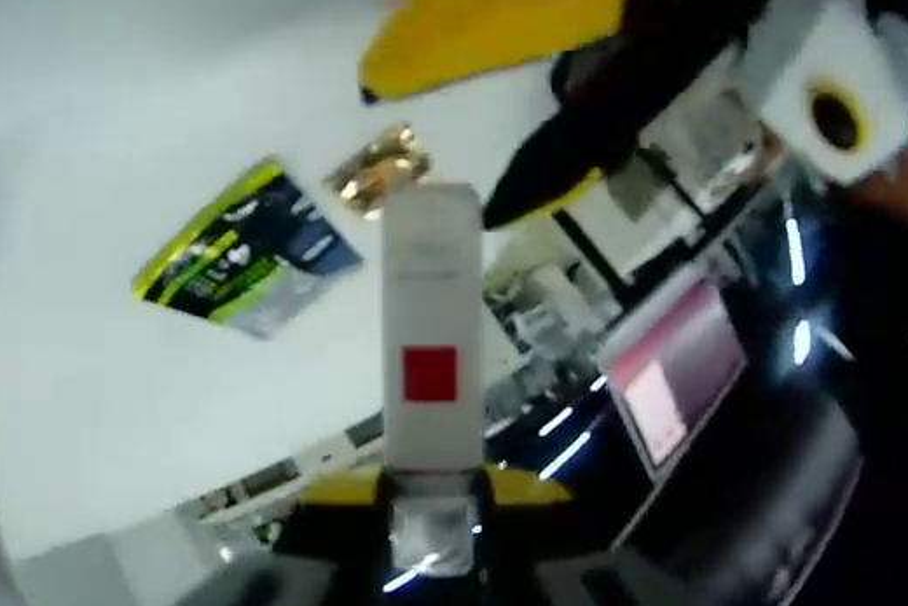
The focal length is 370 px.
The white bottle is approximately 3cm in width.
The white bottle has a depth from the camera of 10cm.
